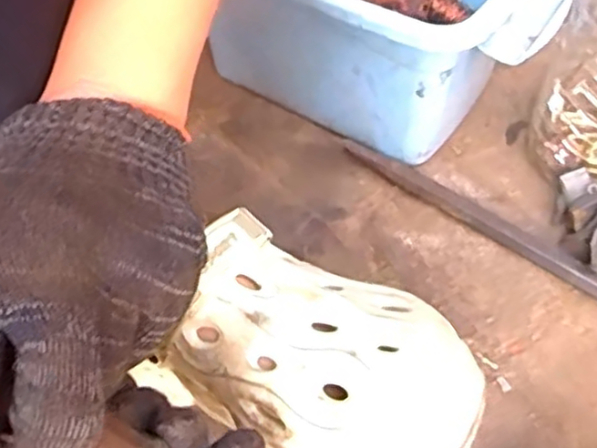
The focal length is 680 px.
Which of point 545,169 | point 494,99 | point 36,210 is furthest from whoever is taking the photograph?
point 494,99

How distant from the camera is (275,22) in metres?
0.510

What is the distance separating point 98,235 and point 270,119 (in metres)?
0.414

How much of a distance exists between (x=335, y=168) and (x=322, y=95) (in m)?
0.064

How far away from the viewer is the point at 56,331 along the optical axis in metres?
0.182

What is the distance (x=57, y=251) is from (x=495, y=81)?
516mm

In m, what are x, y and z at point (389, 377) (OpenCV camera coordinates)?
(0.039, 0.065, 0.305)

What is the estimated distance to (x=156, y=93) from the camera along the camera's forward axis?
24.8 cm

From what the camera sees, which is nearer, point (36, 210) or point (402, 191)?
point (36, 210)

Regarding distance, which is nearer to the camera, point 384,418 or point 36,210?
point 36,210

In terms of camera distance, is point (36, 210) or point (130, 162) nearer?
point (36, 210)

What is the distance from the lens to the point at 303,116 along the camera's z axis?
1.937ft

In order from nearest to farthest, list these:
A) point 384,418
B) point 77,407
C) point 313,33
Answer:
point 77,407 → point 384,418 → point 313,33

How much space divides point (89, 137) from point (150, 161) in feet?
0.075

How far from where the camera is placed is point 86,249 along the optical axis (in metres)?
0.199

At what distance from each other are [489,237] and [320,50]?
0.619 ft

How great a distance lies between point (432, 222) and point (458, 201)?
0.025 metres

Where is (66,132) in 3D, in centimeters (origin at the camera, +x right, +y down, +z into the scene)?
(-8.1, -3.2, 22.9)

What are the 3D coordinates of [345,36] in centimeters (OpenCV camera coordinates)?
(3.4, -13.4, 47.3)

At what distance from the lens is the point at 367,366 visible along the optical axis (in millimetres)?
309

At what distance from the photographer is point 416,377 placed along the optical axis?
1.001 feet

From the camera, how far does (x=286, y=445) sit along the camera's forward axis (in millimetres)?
322

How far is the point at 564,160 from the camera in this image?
0.522 metres
